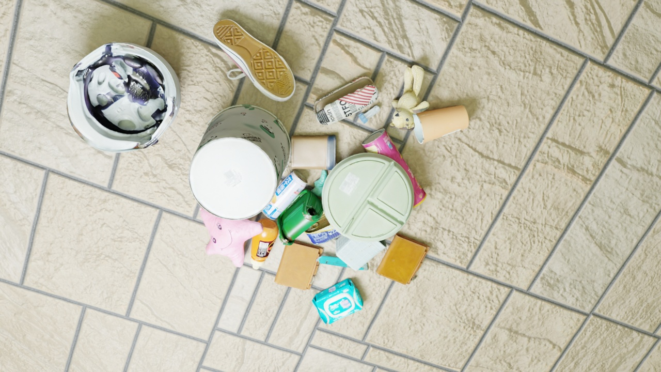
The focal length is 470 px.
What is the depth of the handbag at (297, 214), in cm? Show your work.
Opposite edges: (318, 197), (279, 238)
Physical size across the line of sight ≈ 14.6 cm
Size in pixels = √((318 − 279)² + (238 − 197)²) = 57 px
Depth = focal length × physical size ÷ size in pixels = 470 × 14.6 ÷ 57 = 120.4 cm
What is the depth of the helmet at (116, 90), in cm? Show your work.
Opposite edges: (67, 97), (180, 97)
Physical size across the line of sight ≈ 25.8 cm
Size in pixels = 180 − 67 = 113 px
Depth = focal length × physical size ÷ size in pixels = 470 × 25.8 ÷ 113 = 107.3 cm
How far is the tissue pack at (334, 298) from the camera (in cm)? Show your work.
Opposite edges: (317, 312), (359, 291)
Physical size across the line of sight ≈ 13.1 cm
Size in pixels = √((359 − 317)² + (312 − 291)²) = 47 px
Depth = focal length × physical size ÷ size in pixels = 470 × 13.1 ÷ 47 = 131.0 cm
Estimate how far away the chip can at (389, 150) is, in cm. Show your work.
Opposite edges: (370, 134), (422, 201)
Physical size across the line of sight ≈ 21.7 cm
Size in pixels = √((422 − 370)² + (201 − 134)²) = 85 px
Depth = focal length × physical size ÷ size in pixels = 470 × 21.7 ÷ 85 = 120.0 cm
